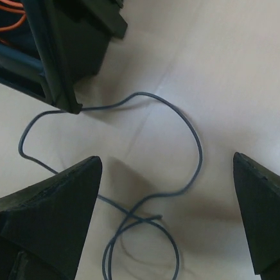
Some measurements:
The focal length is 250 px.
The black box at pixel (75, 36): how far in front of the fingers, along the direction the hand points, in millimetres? approximately 26 mm
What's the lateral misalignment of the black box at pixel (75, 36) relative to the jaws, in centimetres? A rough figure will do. 4 cm left
